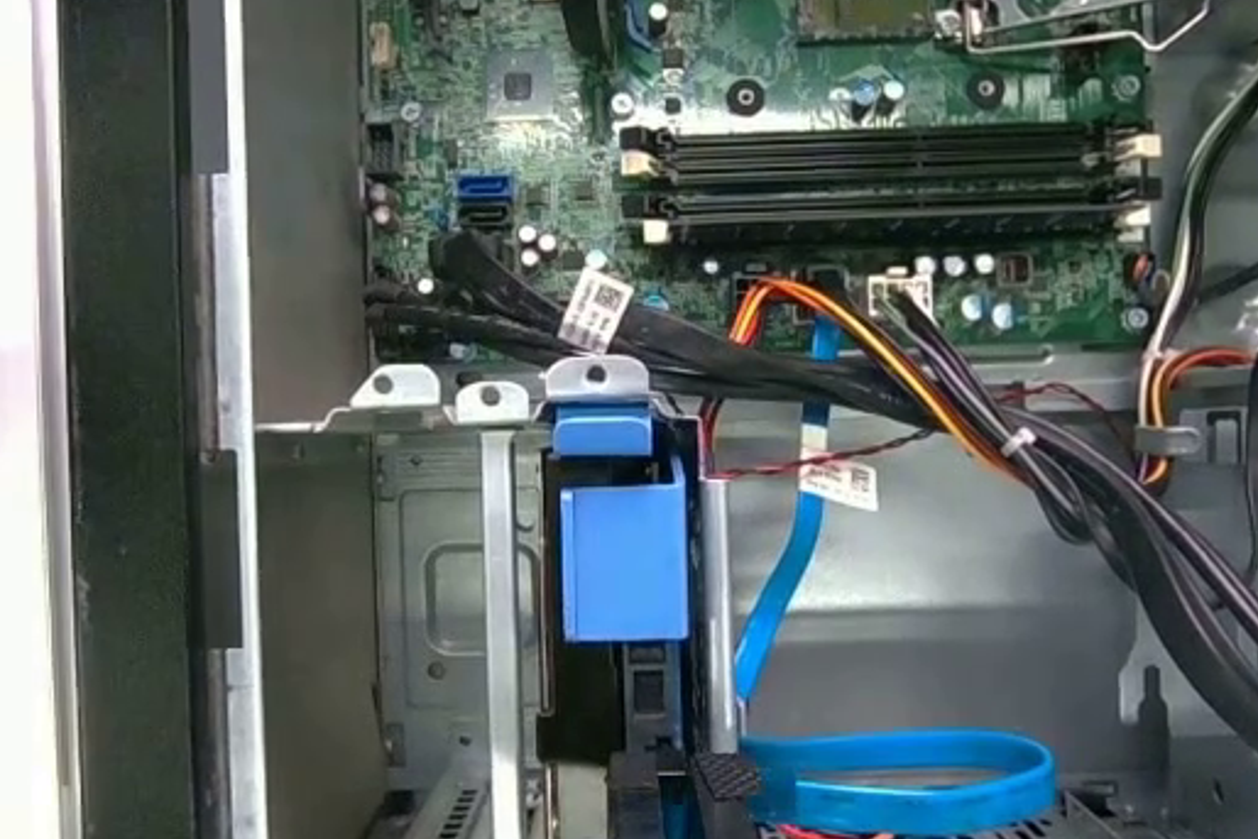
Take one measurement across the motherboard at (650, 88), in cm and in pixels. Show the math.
Actual size ≈ 24.3 cm
Opposite edges: (368, 88), (1146, 88)
Size in pixels = 1146 - 368 = 778 px
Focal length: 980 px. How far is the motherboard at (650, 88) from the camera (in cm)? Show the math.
Distance = focal length · actual size / size in pixels = 980 · 24.3 / 778 = 30.6 cm
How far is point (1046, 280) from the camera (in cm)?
30.1
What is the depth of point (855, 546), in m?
0.321
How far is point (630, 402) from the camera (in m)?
0.165
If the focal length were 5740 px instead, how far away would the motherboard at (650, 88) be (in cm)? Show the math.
Distance = focal length · actual size / size in pixels = 5740 · 24.3 / 778 = 179.3 cm
